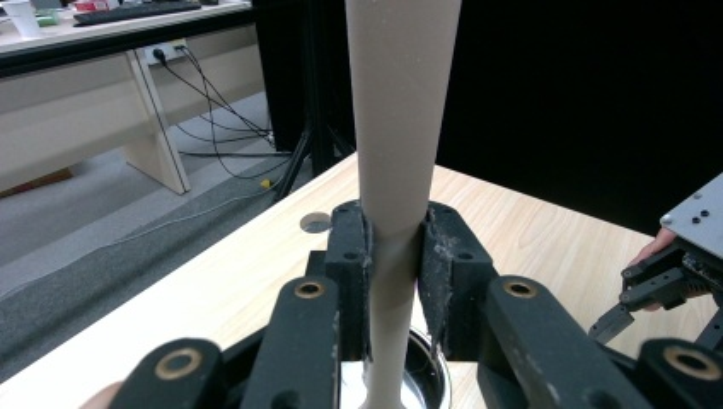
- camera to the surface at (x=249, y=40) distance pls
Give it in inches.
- 61.4 inches
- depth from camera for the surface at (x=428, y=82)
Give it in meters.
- 0.071 meters
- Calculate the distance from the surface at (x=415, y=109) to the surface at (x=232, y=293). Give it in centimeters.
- 42.5 centimeters
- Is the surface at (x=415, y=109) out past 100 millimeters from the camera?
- no
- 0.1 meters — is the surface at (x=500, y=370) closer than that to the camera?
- yes
